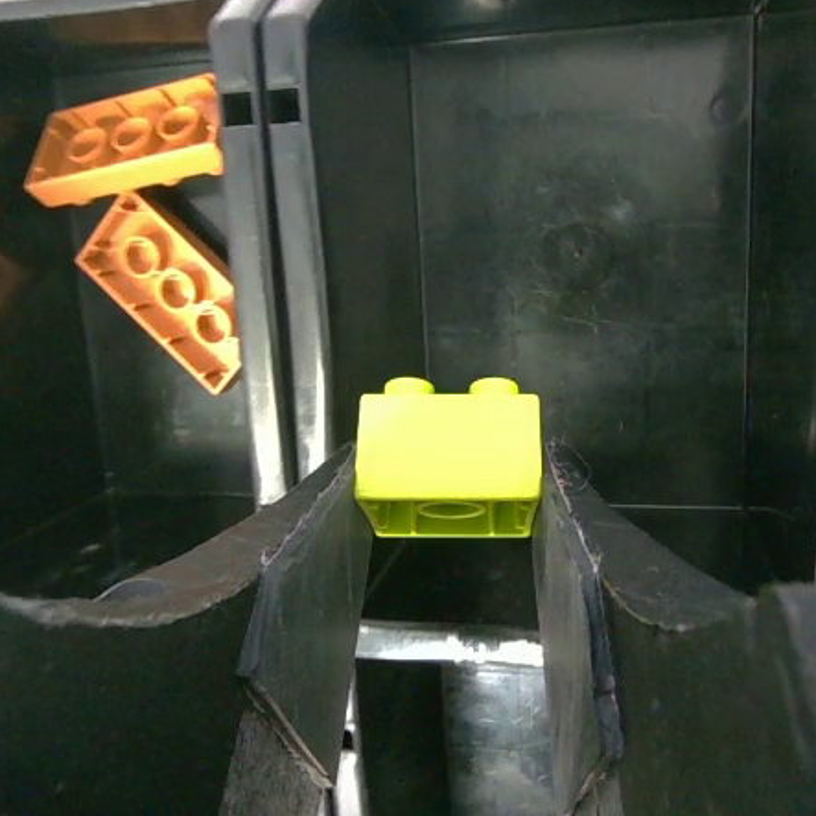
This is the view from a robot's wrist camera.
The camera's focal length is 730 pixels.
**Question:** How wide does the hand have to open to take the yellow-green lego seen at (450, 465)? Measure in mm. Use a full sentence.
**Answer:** A gripper closing on the yellow-green lego seen at (450, 465) needs an opening of about 33mm.

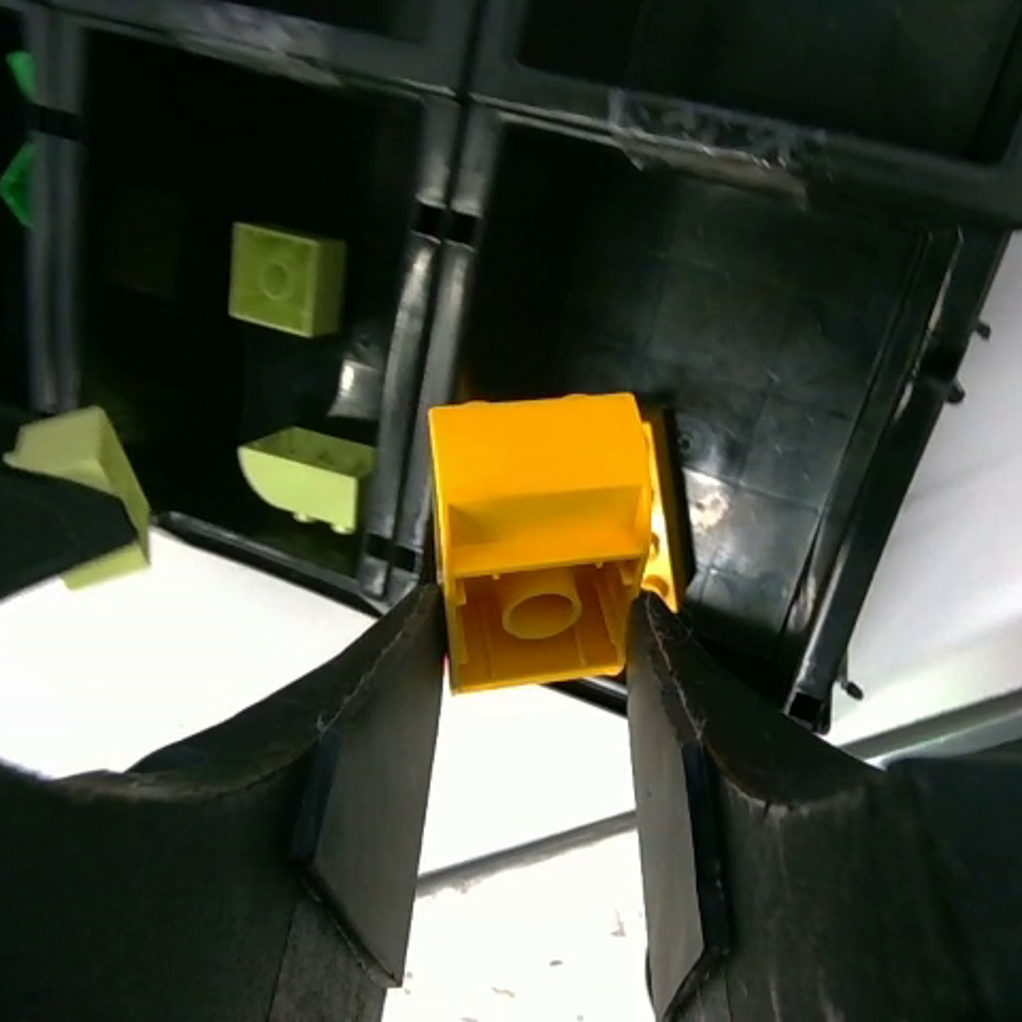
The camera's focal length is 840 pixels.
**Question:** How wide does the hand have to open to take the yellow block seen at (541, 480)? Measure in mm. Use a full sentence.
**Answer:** A gripper closing on the yellow block seen at (541, 480) needs an opening of about 32mm.

